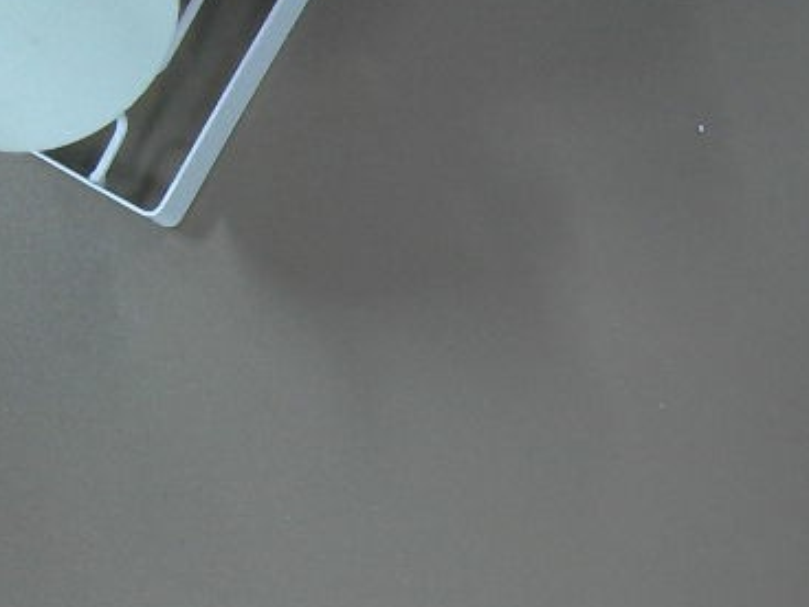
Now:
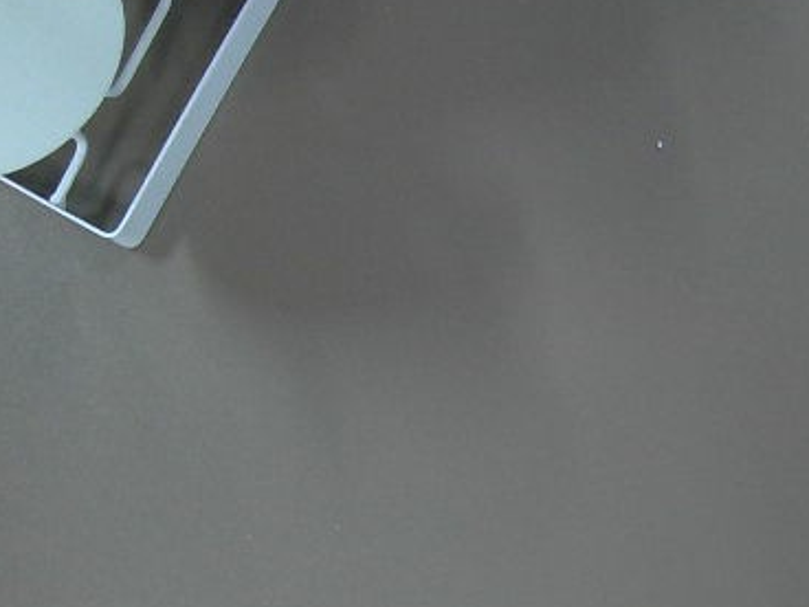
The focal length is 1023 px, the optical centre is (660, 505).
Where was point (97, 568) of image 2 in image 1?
[134, 549]
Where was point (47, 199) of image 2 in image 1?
[86, 177]
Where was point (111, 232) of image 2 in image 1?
[150, 210]
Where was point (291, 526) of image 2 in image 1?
[329, 507]
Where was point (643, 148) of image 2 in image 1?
[682, 132]
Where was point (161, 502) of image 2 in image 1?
[198, 483]
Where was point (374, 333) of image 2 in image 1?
[413, 314]
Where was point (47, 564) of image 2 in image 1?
[83, 544]
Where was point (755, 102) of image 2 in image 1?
[794, 87]
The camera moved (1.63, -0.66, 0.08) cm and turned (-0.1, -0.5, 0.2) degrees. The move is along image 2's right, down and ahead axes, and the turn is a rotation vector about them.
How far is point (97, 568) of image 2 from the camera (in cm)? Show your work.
Match in image 1: (134, 549)
Lens distortion: small
Without the rotation = (134, 549) rotated by (0.1, 0.5, -0.2) degrees = (145, 549)
Shift in x = 145 - 97 = 48 px
Pixels from centre = 145 - 660 = -515 px
Depth = (focal length * move right - pixels from centre * move ahead) / shift = (1023 * 1.63 - (-515) * 0.08) / 48 = (1667.49 - (-41.2)) / 48 = 1708.69 / 48 = 35.6 cm
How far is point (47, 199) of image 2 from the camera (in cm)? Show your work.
Match in image 1: (86, 177)
Lens distortion: small
Without the rotation = (86, 177) rotated by (0.1, 0.5, -0.2) degrees = (96, 179)
Shift in x = 96 - 47 = 49 px
Pixels from centre = 96 - 660 = -564 px
Depth = (focal length * move right - pixels from centre * move ahead) / shift = (1023 * 1.63 - (-564) * 0.08) / 49 = (1667.49 - (-45.12)) / 49 = 1712.61 / 49 = 35.0 cm
